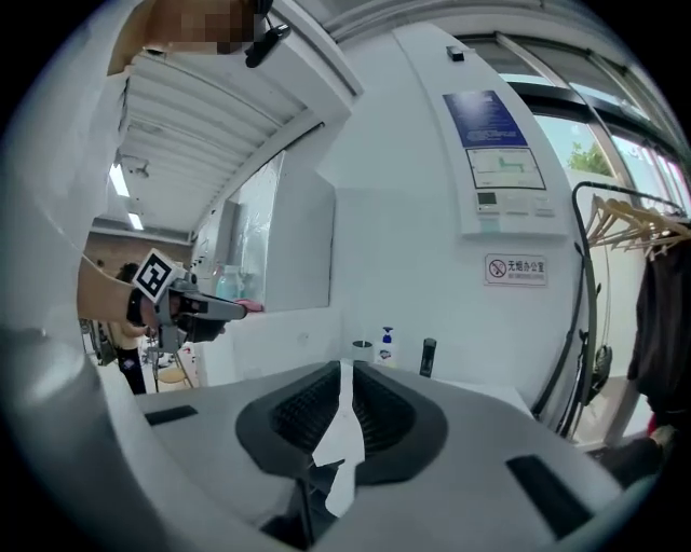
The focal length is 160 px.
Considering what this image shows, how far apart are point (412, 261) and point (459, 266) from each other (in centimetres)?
17.8

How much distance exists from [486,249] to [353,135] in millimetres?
985

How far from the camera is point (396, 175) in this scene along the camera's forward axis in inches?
26.51

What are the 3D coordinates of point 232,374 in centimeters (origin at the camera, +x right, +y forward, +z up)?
(-31.9, 35.8, -26.9)

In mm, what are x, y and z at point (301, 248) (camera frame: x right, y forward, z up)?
(-190, 659, 126)

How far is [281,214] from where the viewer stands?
562 millimetres

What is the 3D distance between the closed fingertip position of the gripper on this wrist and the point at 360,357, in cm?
51.0

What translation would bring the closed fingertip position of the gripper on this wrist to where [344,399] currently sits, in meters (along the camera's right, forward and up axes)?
(0.000, 0.322, -0.316)

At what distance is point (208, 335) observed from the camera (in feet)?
0.752

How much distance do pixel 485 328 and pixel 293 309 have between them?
0.725 m

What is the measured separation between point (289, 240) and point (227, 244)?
43.1 cm

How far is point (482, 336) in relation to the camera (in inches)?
18.16

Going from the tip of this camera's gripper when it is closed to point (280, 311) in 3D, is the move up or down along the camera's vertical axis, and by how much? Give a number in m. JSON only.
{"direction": "down", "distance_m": 0.069}

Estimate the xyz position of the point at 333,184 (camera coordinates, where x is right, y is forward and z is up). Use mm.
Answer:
(-83, 872, 549)

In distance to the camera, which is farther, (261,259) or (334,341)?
(334,341)

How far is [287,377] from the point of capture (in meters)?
0.081

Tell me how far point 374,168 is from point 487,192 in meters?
0.539

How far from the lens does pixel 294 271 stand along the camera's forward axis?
2.058ft

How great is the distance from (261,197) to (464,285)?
34.00 inches

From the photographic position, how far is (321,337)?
0.657 metres

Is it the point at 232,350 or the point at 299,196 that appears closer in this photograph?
the point at 232,350

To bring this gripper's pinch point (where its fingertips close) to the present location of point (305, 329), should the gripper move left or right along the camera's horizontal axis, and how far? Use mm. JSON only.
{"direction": "left", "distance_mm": 152}

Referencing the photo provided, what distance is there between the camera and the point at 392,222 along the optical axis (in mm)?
676

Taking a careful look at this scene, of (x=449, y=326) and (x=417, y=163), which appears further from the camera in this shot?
(x=417, y=163)

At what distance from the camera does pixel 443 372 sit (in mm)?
512
